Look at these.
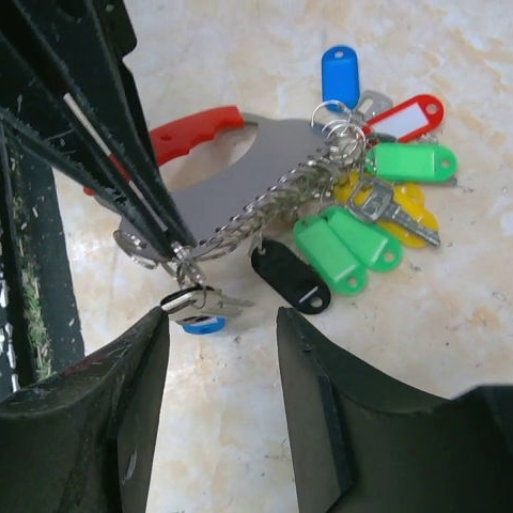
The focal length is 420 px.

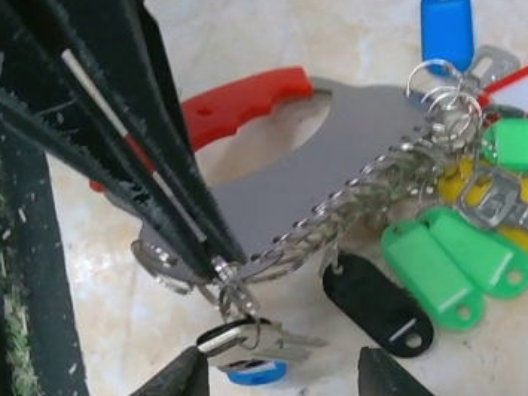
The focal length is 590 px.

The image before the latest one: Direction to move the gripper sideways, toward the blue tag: right.
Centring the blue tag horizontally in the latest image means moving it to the left.
